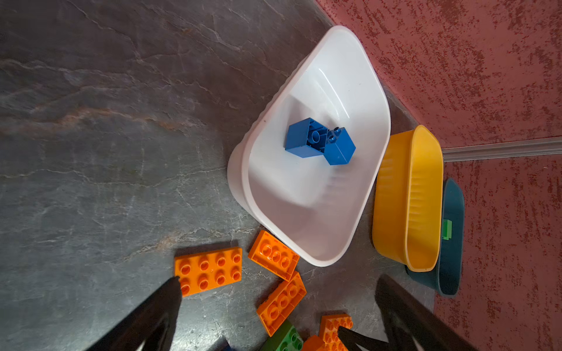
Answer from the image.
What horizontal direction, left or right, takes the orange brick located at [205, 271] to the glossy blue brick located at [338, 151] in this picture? right
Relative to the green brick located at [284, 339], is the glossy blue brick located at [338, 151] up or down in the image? up
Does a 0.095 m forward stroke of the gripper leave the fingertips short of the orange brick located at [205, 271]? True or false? false
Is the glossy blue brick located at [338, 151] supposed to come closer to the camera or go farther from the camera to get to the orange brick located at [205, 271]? closer
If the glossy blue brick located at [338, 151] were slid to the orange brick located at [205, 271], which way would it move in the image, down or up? down
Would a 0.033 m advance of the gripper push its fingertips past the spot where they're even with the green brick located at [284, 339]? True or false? false
